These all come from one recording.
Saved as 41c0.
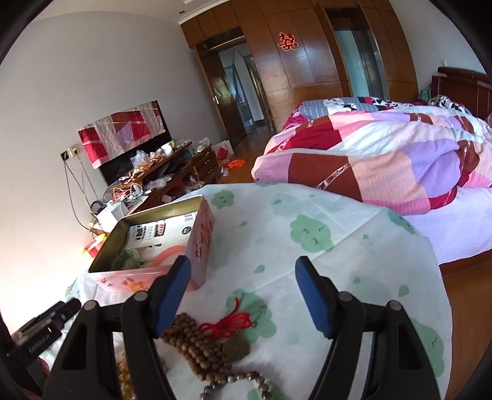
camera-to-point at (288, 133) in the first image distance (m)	0.82
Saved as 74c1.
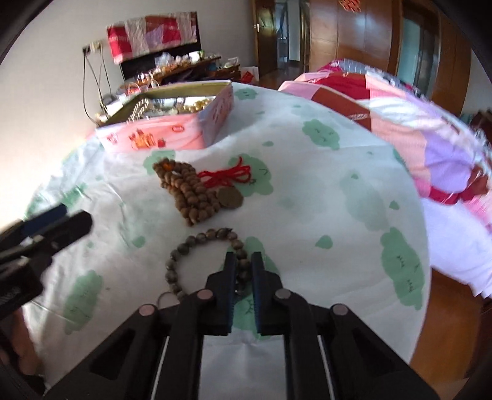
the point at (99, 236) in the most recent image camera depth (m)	0.15
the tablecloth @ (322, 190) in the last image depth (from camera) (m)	0.16
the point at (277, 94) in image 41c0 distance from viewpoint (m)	2.45
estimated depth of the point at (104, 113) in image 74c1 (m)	1.00
